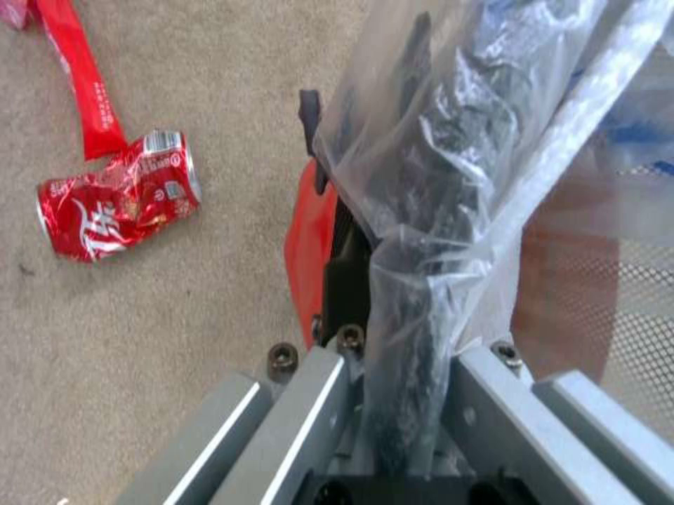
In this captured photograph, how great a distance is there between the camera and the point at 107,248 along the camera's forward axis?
308 mm

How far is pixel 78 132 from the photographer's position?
1.052 feet

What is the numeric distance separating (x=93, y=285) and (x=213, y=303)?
0.109 m

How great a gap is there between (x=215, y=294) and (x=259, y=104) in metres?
0.165

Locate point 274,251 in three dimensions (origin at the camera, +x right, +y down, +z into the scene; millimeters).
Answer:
(-69, -1, 387)

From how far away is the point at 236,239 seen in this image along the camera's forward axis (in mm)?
372

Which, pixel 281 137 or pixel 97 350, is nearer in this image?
pixel 97 350

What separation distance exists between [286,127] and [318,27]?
105 millimetres

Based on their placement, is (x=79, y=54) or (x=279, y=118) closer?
(x=79, y=54)

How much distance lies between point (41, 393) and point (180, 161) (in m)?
0.201

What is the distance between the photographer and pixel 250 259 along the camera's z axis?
1.236 ft

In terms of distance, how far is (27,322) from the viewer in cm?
30.5

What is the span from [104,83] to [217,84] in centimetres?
10.5

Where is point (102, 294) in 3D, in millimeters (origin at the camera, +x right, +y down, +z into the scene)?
(-222, 30, 325)

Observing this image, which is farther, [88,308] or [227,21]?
[227,21]

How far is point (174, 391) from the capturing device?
34.6 centimetres

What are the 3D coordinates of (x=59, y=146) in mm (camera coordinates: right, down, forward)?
(-257, -74, 316)

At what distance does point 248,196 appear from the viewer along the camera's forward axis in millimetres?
378

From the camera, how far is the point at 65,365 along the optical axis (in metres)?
0.314

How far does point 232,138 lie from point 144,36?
11.2 centimetres

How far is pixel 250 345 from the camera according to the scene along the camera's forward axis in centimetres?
37.5
